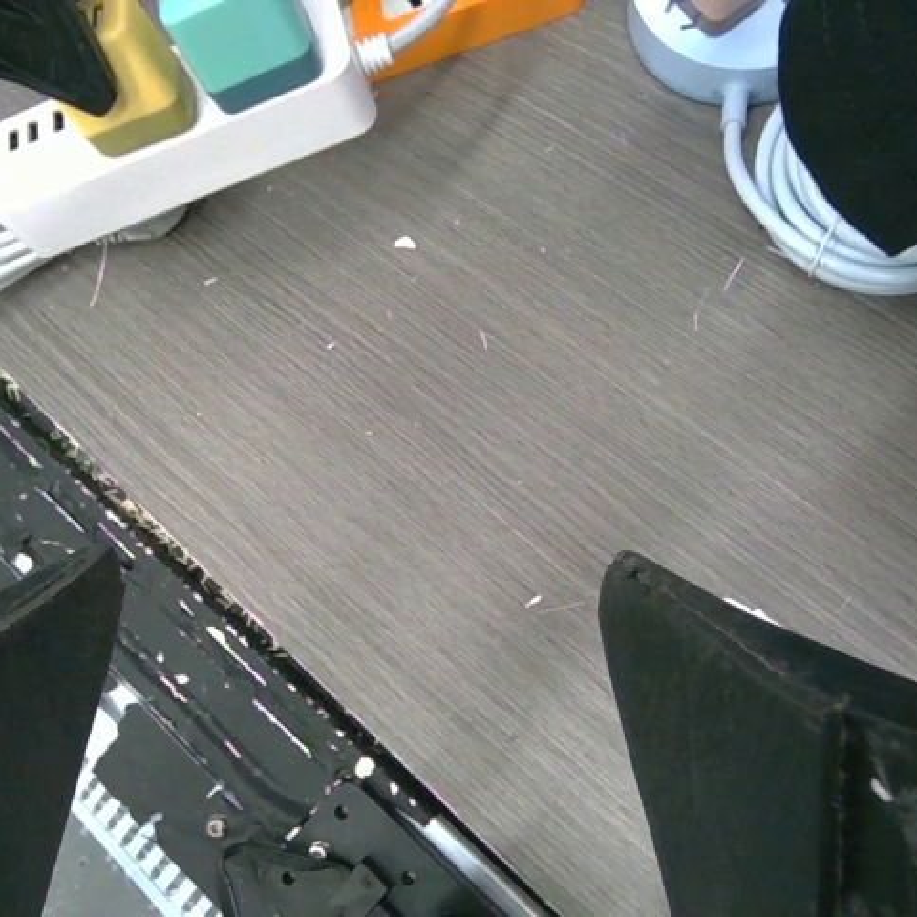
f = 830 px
### Are the parallel jaws to the left of the teal plug at (247, 42)?
no

### Which way, right or left, must a person slide the yellow plug at (151, 113) in this image to put it in line with the gripper?
right

